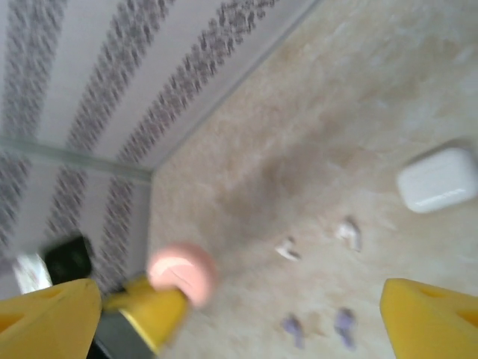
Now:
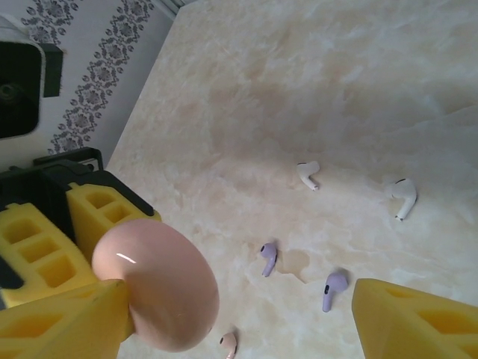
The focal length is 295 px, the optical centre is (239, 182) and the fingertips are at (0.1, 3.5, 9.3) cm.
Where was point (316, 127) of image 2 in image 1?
[276, 215]
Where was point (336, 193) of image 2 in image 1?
[311, 254]
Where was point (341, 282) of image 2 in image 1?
[347, 319]
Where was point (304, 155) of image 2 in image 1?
[278, 238]
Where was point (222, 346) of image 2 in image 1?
out of view
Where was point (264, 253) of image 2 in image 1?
[287, 329]
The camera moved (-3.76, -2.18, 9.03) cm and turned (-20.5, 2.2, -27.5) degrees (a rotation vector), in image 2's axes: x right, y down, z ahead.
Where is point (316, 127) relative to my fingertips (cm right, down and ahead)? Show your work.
Match in image 1: (276, 215)
Lens distortion: small
With the camera's turn undone = (276, 215) rotated by (20.5, -2.2, 27.5) degrees = (271, 123)
Parallax in x = 271 - 316 = -45 px
Pixels from centre = 271 - 239 = 32 px
Depth = (focal length * move right - pixels from centre * move ahead) / parallax = (295 * (-3.76) - 32 * 9.03) / (-45) = (-1109.2 - 288.96) / (-45) = -1398.16 / (-45) = 31.1 cm
Right of the camera = (x - centre x) * depth / focal length = (316 - 239) * 31.1 / 295 = 8.1 cm
Down from the camera = (y - centre y) * depth / focal length = (127 - 182) * 31.1 / 295 = -5.8 cm
From the fingertips = (right, down, depth) - fingertips = (8.1, -5.8, 31.1) - (0.1, 3.5, 9.3) = (8.0, -9.3, 21.8) cm
Would the fingertips close on that exact spot? no
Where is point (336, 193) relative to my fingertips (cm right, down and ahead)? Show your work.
Match in image 1: (311, 254)
Lens distortion: small
With the camera's turn undone = (311, 254) rotated by (20.5, -2.2, 27.5) degrees = (282, 172)
Parallax in x = 282 - 336 = -54 px
Pixels from centre = 282 - 239 = 43 px
Depth = (focal length * move right - pixels from centre * move ahead) / parallax = (295 * (-3.76) - 43 * 9.03) / (-54) = (-1109.2 - 388.29) / (-54) = -1497.49 / (-54) = 27.7 cm
Right of the camera = (x - centre x) * depth / focal length = (336 - 239) * 27.7 / 295 = 9.1 cm
Down from the camera = (y - centre y) * depth / focal length = (193 - 182) * 27.7 / 295 = 1.0 cm
From the fingertips = (right, down, depth) - fingertips = (9.1, 1.0, 27.7) - (0.1, 3.5, 9.3) = (9.0, -2.5, 18.4) cm
Would the fingertips close on that exact spot? no
